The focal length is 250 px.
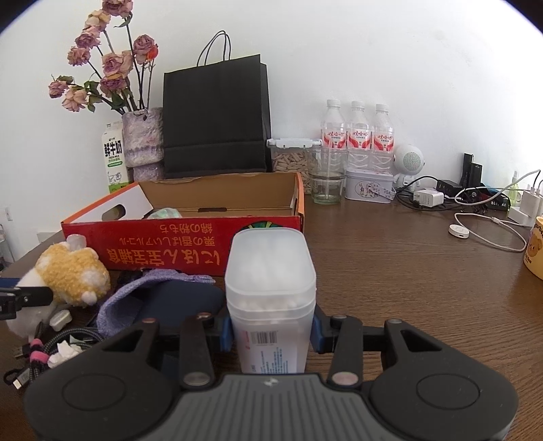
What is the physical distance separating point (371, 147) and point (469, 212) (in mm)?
289

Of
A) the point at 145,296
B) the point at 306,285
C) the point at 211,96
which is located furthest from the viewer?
the point at 211,96

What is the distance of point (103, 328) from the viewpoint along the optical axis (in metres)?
0.129

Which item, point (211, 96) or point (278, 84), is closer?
point (211, 96)

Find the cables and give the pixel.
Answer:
(51, 343)

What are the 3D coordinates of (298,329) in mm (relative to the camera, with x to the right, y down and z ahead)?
(11, 36, 103)

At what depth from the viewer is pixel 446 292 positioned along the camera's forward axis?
0.741 feet

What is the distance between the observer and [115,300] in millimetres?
144

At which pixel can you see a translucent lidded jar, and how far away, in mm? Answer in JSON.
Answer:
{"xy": [270, 288], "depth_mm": 97}

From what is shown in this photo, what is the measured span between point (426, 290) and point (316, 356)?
0.150 m

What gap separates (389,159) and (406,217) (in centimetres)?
20.1

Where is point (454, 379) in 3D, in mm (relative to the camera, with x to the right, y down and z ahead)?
(47, 35, 46)

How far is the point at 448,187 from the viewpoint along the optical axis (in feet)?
1.753

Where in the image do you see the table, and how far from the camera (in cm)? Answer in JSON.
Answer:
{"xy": [407, 271], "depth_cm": 26.8}

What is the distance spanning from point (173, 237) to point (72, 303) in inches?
5.06

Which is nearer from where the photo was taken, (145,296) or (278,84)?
(145,296)

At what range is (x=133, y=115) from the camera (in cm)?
49.7

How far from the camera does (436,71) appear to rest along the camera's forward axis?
0.453 metres

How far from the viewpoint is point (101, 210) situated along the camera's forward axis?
344mm

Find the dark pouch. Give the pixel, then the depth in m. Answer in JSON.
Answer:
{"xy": [176, 302], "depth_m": 0.168}

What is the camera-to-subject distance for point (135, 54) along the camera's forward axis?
0.386 metres
